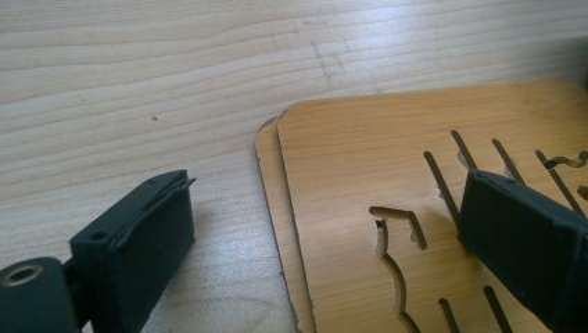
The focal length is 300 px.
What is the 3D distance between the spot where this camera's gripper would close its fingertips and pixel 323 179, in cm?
1.0

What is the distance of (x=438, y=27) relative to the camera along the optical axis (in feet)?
0.536

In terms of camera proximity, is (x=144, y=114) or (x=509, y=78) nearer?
(x=144, y=114)

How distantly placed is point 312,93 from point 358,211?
0.059 m

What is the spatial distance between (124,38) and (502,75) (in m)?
0.185

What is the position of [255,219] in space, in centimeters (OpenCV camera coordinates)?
(-1.3, 1.8, 10.5)

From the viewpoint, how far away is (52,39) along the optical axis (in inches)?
5.38

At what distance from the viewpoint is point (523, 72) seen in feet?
0.495

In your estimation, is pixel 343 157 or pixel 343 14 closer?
pixel 343 157

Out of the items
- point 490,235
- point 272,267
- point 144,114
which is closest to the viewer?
point 490,235

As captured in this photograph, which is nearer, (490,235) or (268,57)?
(490,235)

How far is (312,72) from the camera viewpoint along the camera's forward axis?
0.457ft

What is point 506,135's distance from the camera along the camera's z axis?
0.394 feet

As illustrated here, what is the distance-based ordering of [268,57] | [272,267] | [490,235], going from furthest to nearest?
[268,57] > [272,267] > [490,235]

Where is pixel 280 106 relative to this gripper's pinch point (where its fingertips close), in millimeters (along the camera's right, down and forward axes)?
(-15, -33, 15)

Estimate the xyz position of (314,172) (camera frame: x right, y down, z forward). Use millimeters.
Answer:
(7, 2, 105)

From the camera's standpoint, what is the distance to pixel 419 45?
0.155 m

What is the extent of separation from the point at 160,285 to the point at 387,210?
71mm

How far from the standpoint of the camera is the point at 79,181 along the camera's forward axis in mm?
106

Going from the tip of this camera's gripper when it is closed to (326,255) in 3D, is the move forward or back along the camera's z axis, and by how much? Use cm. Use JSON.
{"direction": "back", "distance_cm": 2.1}

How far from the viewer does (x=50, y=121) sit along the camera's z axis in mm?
116

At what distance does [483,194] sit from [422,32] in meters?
0.116

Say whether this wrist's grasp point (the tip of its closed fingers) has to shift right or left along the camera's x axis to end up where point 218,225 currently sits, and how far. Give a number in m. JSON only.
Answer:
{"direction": "left", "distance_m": 0.036}

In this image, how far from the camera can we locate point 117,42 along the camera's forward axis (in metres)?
0.139

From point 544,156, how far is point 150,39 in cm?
17.7

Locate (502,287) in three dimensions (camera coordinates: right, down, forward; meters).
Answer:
(0.064, 0.037, 0.092)
